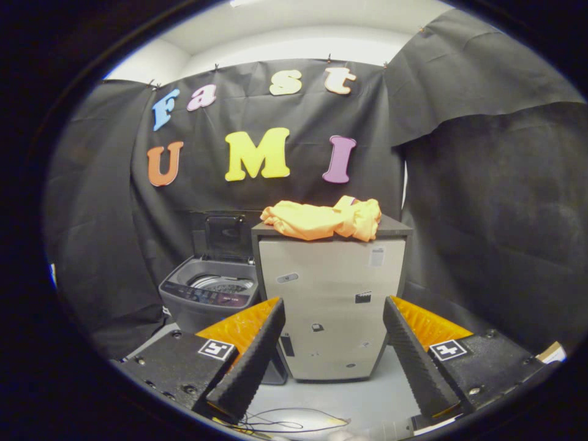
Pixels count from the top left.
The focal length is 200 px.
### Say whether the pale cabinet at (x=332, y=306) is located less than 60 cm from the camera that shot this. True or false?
True.

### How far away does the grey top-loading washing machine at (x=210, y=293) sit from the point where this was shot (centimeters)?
Depth: 57 cm.

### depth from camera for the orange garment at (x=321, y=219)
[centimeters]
Maybe 42 cm.

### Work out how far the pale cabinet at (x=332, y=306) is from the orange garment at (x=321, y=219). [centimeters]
I get 26 cm.

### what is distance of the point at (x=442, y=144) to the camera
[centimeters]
It's roughly 53 cm from the lens.

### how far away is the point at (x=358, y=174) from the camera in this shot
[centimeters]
The point at (x=358, y=174) sits about 101 cm away.

